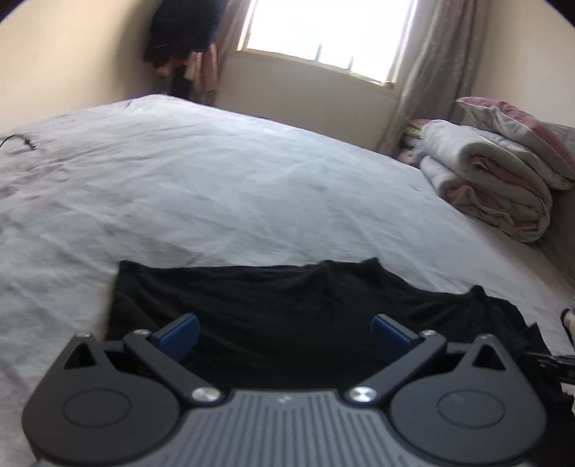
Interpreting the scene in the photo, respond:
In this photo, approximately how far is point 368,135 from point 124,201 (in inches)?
84.66

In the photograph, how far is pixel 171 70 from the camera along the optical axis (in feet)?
5.436

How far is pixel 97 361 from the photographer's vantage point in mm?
66

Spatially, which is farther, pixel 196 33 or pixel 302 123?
pixel 302 123

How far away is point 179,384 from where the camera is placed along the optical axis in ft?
0.206

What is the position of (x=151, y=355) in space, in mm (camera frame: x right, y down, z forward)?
(-42, 33, 74)

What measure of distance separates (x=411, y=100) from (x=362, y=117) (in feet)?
1.481

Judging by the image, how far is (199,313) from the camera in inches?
7.00

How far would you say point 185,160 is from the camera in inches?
17.02

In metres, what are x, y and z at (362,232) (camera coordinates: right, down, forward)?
(0.109, -0.029, 0.361)

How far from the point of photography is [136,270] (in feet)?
0.632

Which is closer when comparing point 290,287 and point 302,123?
point 290,287

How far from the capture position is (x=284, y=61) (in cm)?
179.6

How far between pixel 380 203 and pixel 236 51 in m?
2.128

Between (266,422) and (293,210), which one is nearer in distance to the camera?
(266,422)

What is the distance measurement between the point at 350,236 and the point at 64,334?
323 mm

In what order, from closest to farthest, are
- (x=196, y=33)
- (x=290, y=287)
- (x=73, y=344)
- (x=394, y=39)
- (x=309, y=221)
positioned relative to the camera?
(x=73, y=344)
(x=290, y=287)
(x=309, y=221)
(x=196, y=33)
(x=394, y=39)

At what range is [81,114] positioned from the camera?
2.183 feet

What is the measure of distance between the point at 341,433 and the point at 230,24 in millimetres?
2520

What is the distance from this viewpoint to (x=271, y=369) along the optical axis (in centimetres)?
15.7

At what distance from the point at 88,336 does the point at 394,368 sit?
0.107 m

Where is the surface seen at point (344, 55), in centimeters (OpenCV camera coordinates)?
(52.3, -168.3, 179.6)

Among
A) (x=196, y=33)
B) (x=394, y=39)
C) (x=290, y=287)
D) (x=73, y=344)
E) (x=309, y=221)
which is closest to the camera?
(x=73, y=344)
